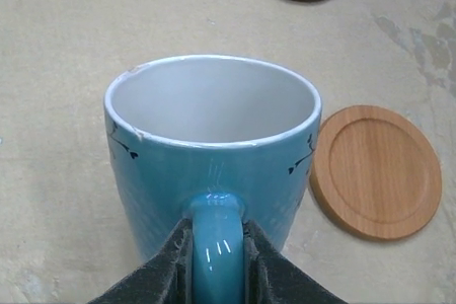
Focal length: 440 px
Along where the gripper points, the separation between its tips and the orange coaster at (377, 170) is 3.9 inches.
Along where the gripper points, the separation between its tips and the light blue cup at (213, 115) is 2.7 inches.
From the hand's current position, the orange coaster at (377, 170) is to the right.
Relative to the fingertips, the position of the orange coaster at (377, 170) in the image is higher.
